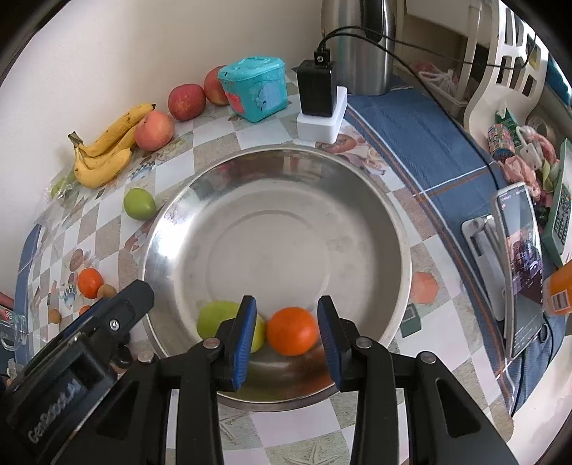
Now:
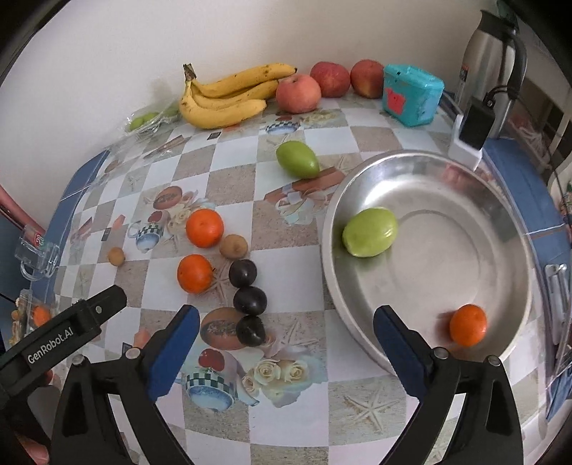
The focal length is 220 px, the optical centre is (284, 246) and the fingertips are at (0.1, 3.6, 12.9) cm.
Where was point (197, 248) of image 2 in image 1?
[88, 300]
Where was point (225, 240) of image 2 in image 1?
[99, 290]
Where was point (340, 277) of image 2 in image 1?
[156, 308]
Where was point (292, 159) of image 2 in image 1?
[131, 208]
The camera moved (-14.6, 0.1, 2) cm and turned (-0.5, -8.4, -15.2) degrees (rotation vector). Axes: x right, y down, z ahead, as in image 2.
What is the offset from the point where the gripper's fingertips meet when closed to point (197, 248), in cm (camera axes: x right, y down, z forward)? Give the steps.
Same point in image 1: (88, 300)
Lens distortion: too large to triangulate
Depth ≈ 22.8 cm
Right of the camera ≈ -9.6 cm
Down from the camera ≈ 0.3 cm
From the fingertips = (right, down, depth) - fingertips = (-9.6, 0.3, 22.8) - (0.1, 3.6, 12.9) = (-9.7, -3.3, 9.9) cm
Would closing now pinch that exact spot? no
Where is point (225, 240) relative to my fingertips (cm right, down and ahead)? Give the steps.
Same point in image 1: (99, 290)
Lens distortion: too large to triangulate
Depth ≈ 20.3 cm
Right of the camera ≈ -5.7 cm
Down from the camera ≈ -0.5 cm
From the fingertips = (right, down, depth) - fingertips = (-5.7, -0.5, 20.3) - (0.1, 3.6, 12.9) = (-5.8, -4.1, 7.4) cm
Would closing now pinch that exact spot? no
